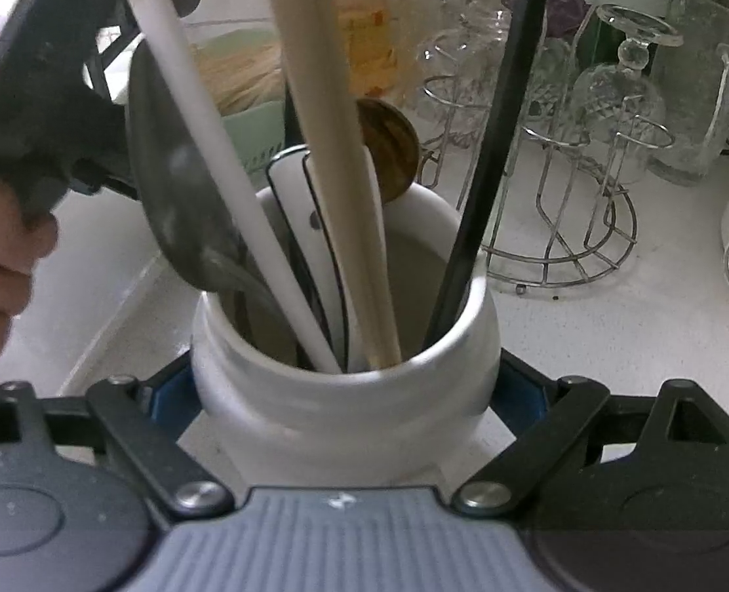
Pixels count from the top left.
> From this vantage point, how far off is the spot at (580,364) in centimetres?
24.0 centimetres
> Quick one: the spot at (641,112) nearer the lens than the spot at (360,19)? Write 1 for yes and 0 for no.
1
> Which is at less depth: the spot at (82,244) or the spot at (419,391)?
The spot at (419,391)
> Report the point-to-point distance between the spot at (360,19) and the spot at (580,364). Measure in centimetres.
31.6 centimetres
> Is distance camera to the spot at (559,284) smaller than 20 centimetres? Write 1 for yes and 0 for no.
0
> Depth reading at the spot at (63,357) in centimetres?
23.4 centimetres
